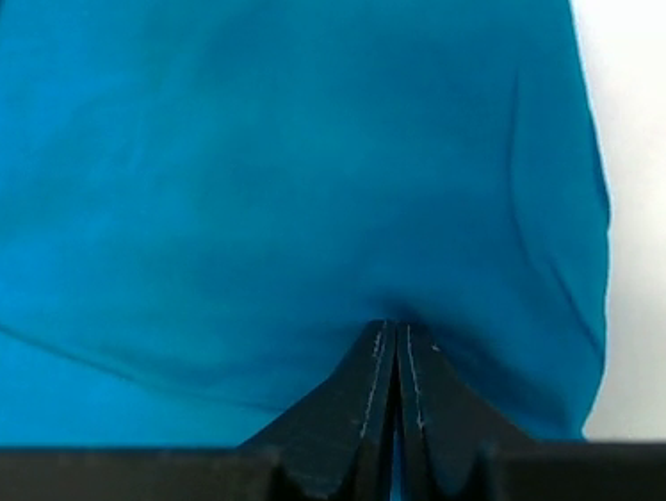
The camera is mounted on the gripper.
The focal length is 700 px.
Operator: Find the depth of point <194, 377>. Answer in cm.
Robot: 15.5 centimeters
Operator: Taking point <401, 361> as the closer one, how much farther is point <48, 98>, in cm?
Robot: 2.0 centimeters
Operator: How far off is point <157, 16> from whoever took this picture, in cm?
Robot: 13.8 centimeters
